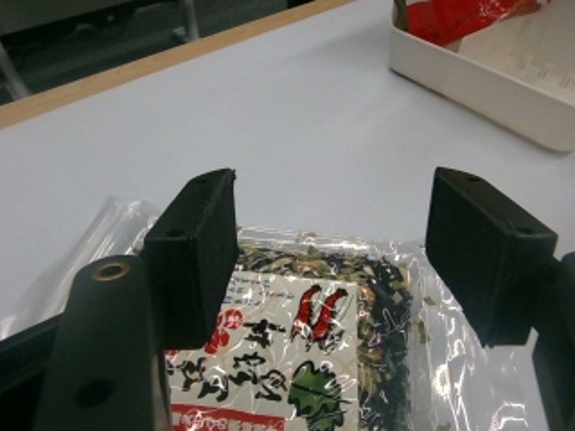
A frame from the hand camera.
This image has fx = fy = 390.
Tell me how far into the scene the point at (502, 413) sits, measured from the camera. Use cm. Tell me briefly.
The depth of the point at (502, 413) is 19.6 centimetres.
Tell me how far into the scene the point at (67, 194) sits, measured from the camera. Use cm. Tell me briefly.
The depth of the point at (67, 194) is 30.4 centimetres.
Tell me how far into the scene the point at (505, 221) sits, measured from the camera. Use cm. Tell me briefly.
The depth of the point at (505, 221) is 7.9 centimetres.
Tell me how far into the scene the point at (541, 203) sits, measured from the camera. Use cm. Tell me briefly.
The depth of the point at (541, 203) is 29.6 centimetres.
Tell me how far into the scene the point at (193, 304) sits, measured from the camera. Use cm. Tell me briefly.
The depth of the point at (193, 304) is 8.2 centimetres.
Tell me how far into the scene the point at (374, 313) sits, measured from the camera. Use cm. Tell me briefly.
The depth of the point at (374, 313) is 22.3 centimetres.
